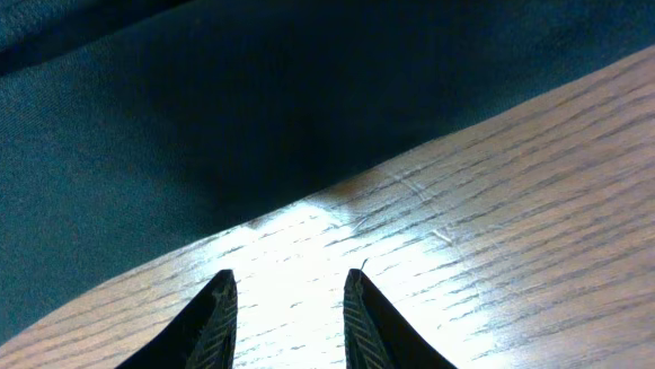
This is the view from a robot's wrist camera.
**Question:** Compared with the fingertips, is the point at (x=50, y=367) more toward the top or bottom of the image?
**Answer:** bottom

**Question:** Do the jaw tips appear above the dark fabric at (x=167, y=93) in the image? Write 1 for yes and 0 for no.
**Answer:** 0

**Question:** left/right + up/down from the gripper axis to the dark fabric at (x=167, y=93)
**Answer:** 34 mm to the left and 47 mm up

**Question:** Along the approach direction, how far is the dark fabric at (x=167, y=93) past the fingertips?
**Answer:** roughly 27 mm

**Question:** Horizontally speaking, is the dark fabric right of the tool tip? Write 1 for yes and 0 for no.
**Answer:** 0

